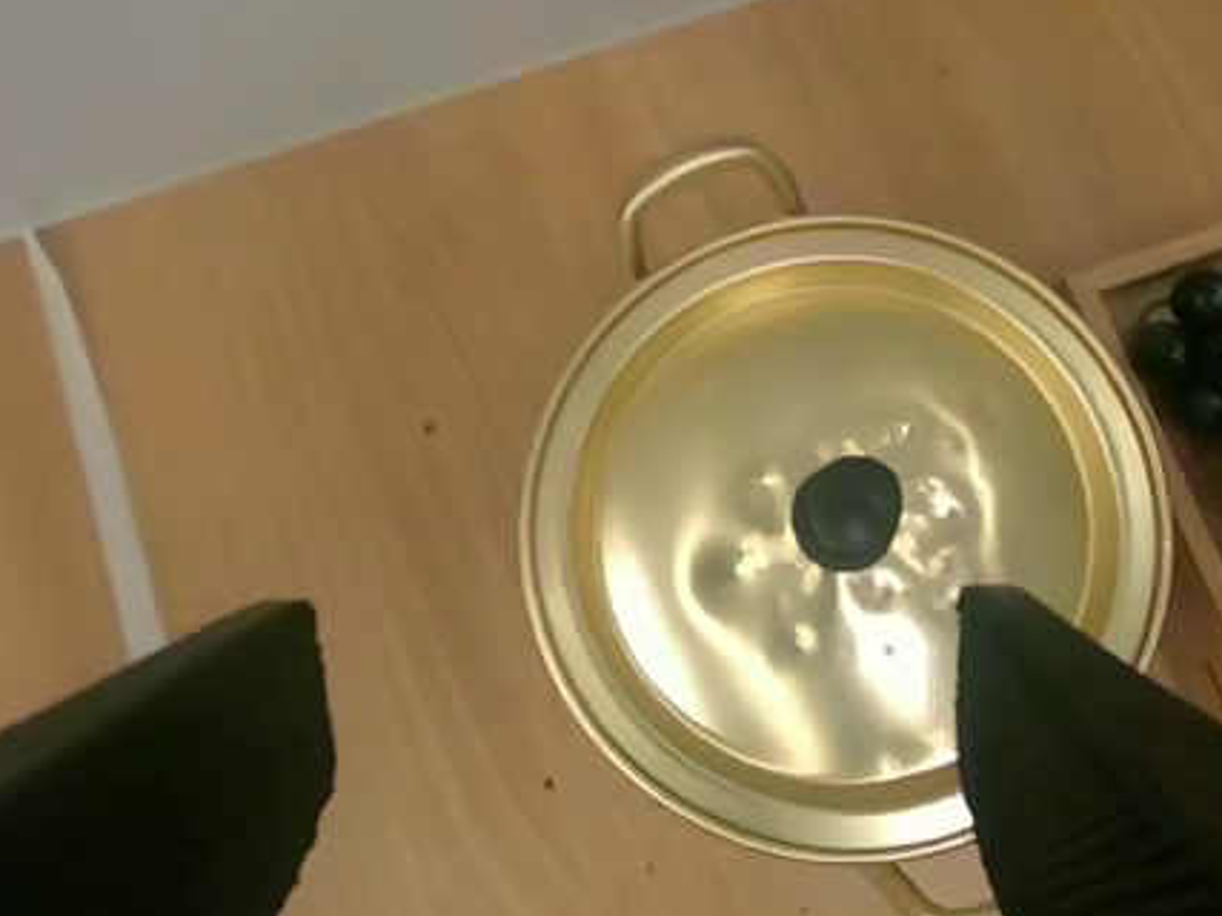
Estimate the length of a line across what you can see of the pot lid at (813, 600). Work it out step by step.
True span ≈ 17.1 cm
Edges: (699, 825), (990, 254)
Apparent span = √((990 − 699)² + (825 − 254)²) = 641 px
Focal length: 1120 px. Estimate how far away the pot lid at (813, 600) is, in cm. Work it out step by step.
Depth = focal length × true span ÷ apparent span = 1120 × 17.1 ÷ 641 = 29.9 cm
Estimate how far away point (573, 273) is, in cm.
39.0
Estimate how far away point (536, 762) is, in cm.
34.5
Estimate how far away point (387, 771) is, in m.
0.34
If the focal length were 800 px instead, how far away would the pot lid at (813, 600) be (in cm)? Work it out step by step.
Depth = focal length × true span ÷ apparent span = 800 × 17.1 ÷ 641 = 21.3 cm
